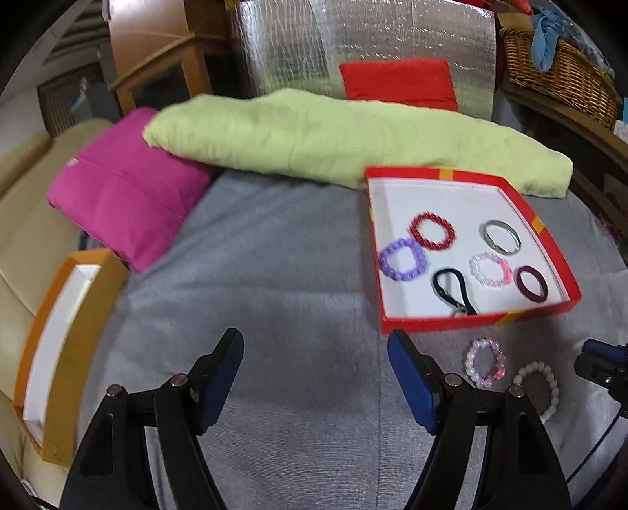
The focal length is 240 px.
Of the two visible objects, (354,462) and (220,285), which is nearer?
(354,462)

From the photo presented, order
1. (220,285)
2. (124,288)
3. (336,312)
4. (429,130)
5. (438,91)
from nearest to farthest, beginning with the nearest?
(336,312) < (220,285) < (124,288) < (429,130) < (438,91)

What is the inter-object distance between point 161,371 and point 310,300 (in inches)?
7.11

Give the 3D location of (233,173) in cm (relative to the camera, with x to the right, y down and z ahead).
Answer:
(-15.1, -18.1, 41.3)

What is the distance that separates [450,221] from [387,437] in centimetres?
27.2

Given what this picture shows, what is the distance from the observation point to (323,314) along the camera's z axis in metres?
0.229

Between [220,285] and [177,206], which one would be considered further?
[177,206]

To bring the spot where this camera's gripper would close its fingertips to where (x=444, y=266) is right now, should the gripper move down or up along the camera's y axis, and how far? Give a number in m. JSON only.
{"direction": "up", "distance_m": 0.037}

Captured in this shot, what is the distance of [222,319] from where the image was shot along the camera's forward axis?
23.7cm

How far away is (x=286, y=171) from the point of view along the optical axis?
14.07 inches

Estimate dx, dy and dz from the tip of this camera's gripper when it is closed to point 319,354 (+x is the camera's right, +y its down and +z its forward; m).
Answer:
(0.006, 0.040, 0.072)

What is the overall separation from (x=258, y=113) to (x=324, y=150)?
0.473 ft

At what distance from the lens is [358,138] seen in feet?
1.077

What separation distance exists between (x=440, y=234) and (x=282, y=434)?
0.913 feet

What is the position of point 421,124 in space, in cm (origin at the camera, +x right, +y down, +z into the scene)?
(19.4, -26.1, 34.5)

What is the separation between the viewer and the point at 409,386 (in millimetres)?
82

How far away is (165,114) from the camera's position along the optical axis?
31.7 centimetres

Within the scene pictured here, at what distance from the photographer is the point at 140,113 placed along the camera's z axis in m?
0.396

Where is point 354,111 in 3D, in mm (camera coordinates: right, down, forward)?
(79, -303, 385)

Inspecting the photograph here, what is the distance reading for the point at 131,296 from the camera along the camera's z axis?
0.926 feet

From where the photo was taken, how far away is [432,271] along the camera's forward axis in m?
0.240

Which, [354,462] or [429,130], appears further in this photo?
[429,130]

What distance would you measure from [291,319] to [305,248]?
3.83 inches

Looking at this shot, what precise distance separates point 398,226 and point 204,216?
302 millimetres

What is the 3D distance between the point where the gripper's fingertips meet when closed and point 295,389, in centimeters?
8.5

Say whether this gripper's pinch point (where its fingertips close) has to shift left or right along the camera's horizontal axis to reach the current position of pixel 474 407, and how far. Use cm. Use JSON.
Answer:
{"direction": "right", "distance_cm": 5.1}

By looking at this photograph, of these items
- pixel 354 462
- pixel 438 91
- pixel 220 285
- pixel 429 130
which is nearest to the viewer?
pixel 354 462
